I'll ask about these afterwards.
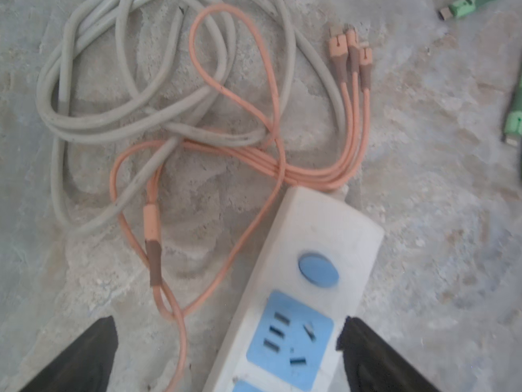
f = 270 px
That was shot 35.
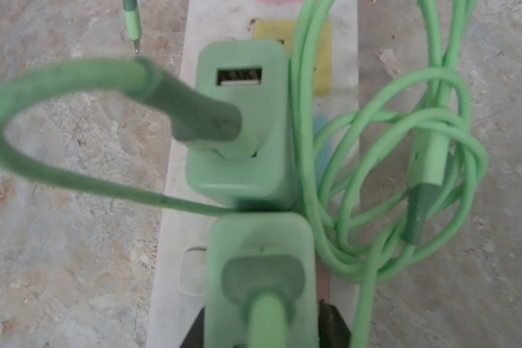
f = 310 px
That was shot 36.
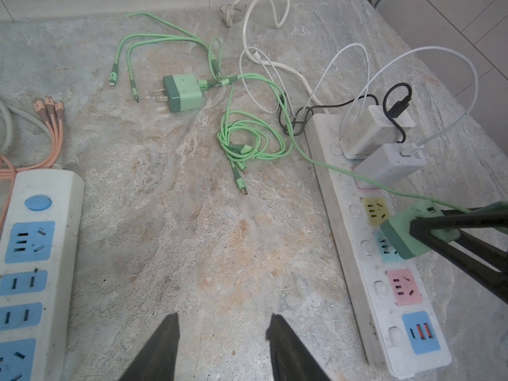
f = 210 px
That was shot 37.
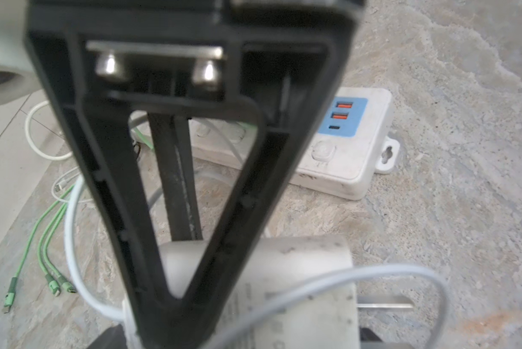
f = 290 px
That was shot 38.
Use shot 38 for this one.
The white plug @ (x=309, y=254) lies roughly 42 millimeters from the fingertips.
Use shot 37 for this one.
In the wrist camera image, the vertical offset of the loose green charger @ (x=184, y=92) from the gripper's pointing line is 82 millimeters up.
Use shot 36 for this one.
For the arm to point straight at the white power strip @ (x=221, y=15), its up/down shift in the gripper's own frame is 73 millimeters up.
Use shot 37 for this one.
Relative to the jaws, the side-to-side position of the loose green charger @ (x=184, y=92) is 51 millimeters to the left.
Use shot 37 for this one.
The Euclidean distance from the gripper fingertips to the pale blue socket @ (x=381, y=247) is 247 millimeters.
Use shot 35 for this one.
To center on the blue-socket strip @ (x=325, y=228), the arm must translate right.
